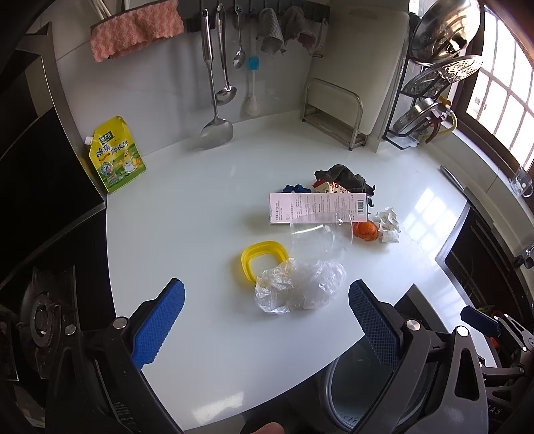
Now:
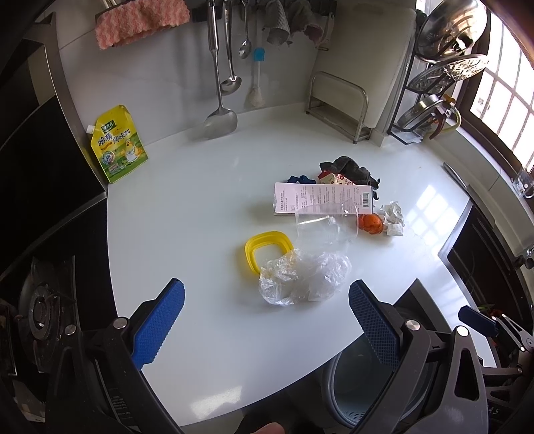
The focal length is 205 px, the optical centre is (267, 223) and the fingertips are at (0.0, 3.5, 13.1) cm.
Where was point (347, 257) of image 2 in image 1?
[341, 266]
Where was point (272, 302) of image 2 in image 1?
[268, 311]
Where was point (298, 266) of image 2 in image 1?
[293, 275]
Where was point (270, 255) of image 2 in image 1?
[266, 265]
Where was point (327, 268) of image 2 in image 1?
[321, 277]
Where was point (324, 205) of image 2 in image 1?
[319, 214]
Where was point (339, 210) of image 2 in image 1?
[334, 219]
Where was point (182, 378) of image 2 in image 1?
[182, 383]
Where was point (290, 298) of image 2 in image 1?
[286, 306]
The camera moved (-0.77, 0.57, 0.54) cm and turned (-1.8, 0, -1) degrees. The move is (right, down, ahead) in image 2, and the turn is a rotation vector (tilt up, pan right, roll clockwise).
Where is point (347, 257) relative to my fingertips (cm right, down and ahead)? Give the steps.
Same point in image 1: (341, 266)
Lens distortion: small
Without the rotation = (341, 266) rotated by (1.8, 0, 1) degrees = (340, 261)
Shift in x = 340 - 347 = -7 px, too small to triangulate
Depth ~ 29.0 cm
Right of the camera ~ 12.1 cm
Down from the camera ~ 5.2 cm
Offset = (right, down, depth) - fingertips = (12.1, 5.2, 29.0) - (0.0, 3.5, 13.1) = (12.1, 1.7, 15.9) cm
Would closing now pinch that exact spot? no
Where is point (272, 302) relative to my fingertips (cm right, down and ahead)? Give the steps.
Same point in image 1: (268, 311)
Lens distortion: small
Without the rotation = (268, 311) rotated by (1.8, 0, 1) degrees = (267, 303)
Shift in x = 267 - 272 = -5 px, too small to triangulate
Depth ~ 26.3 cm
Right of the camera ~ 0.7 cm
Down from the camera ~ 10.7 cm
Offset = (right, down, depth) - fingertips = (0.7, 10.7, 26.3) - (0.0, 3.5, 13.1) = (0.7, 7.2, 13.2) cm
Would closing now pinch that exact spot? no
